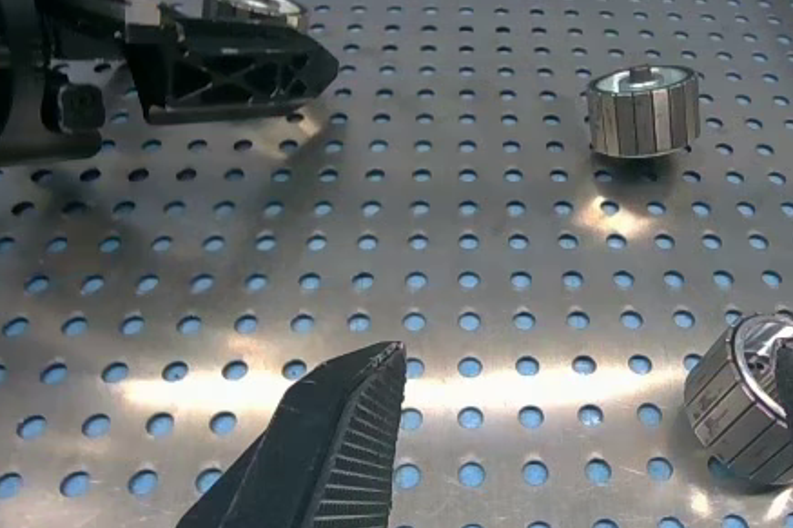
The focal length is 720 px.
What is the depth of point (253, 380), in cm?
19.3
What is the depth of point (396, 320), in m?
0.208
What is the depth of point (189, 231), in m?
0.226
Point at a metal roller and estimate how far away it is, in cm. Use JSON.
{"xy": [645, 106], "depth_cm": 23.4}
